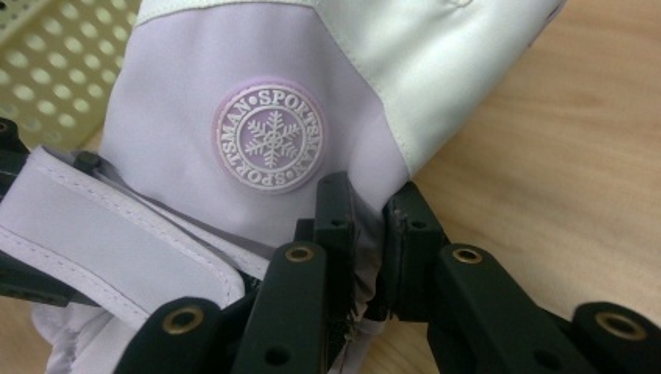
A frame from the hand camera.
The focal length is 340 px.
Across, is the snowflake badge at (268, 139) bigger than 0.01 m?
Yep.

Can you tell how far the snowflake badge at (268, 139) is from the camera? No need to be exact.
About 9 cm from the camera.

